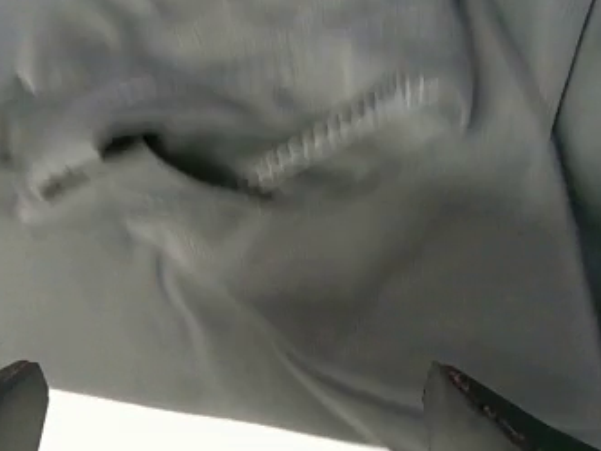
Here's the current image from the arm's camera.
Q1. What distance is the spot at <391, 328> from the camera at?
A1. 20.0 cm.

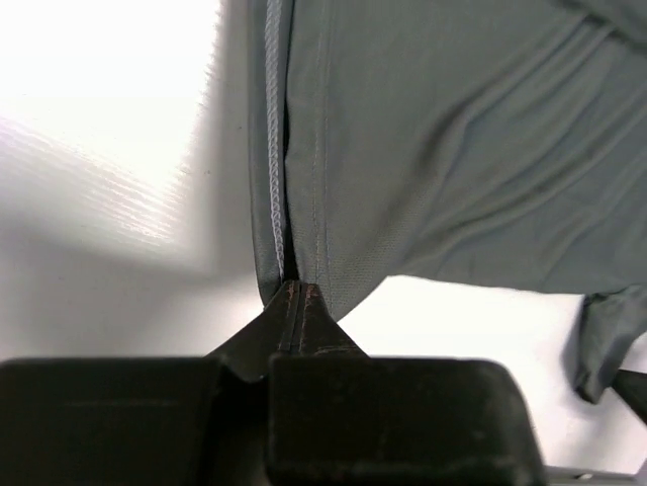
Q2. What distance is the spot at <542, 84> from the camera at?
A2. 26.6 cm.

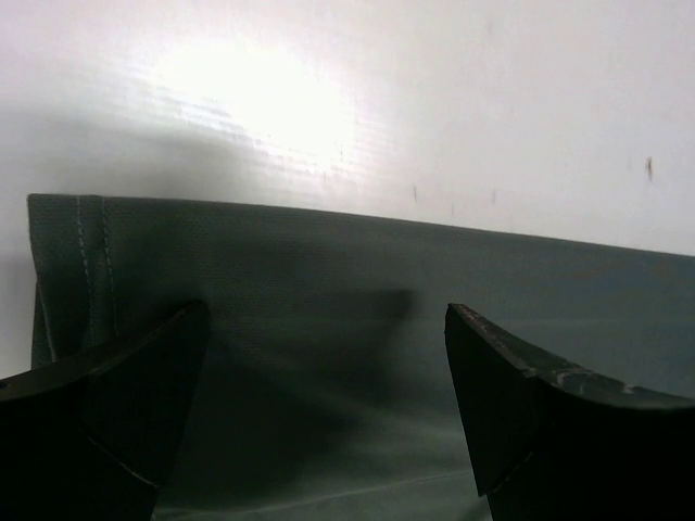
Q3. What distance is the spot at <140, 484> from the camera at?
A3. 10.2 cm.

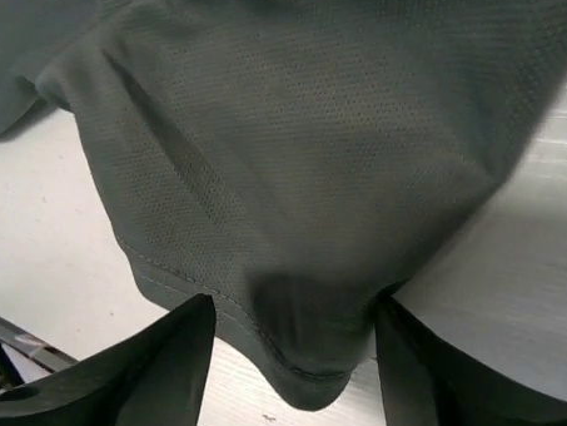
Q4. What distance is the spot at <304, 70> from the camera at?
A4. 11.5 cm.

